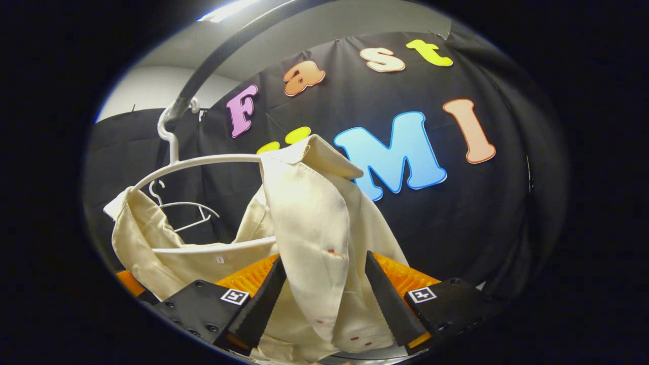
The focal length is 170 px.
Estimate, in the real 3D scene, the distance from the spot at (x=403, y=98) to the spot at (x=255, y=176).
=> 765 millimetres
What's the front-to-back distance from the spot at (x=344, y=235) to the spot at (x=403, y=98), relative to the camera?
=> 372 millimetres
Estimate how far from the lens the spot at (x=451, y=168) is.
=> 445 millimetres
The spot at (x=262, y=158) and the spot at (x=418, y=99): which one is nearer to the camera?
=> The spot at (x=262, y=158)
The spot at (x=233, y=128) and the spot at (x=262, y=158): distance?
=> 873 millimetres
